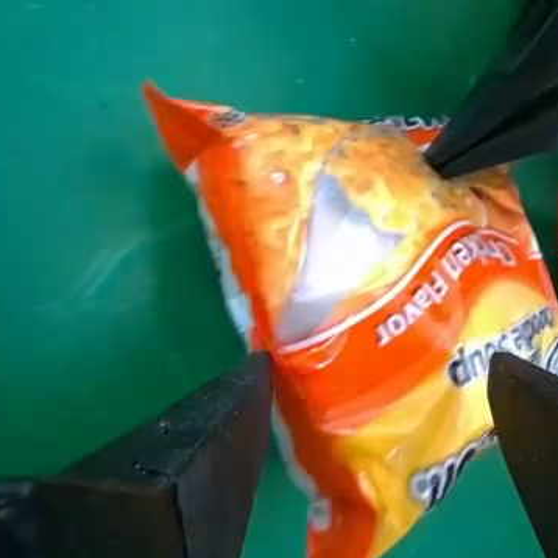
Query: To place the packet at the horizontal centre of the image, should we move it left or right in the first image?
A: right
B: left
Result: B: left
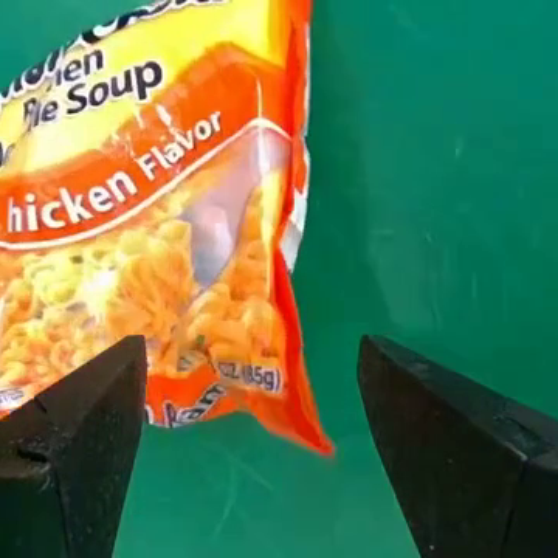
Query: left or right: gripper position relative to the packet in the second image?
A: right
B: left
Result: A: right
